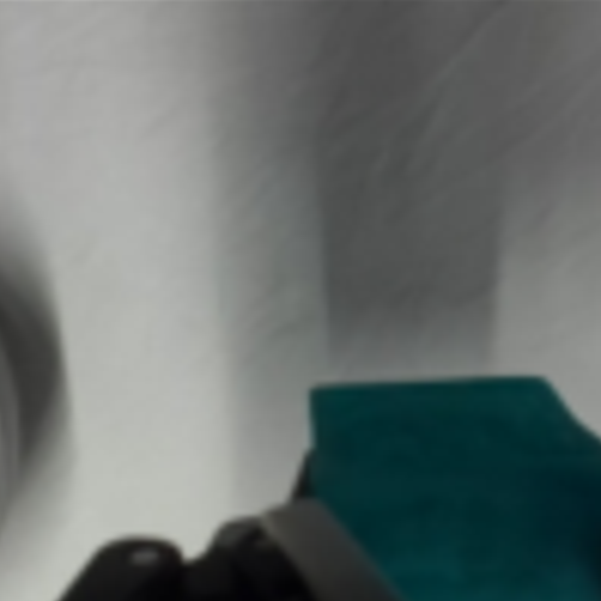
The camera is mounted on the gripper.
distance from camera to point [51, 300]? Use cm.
26.7 centimeters

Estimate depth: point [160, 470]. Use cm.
27.5 centimeters

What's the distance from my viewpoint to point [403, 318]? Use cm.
26.5 centimeters

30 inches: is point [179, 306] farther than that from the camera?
no

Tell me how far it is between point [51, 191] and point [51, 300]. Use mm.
38 millimeters

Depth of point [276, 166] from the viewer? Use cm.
25.8 centimeters

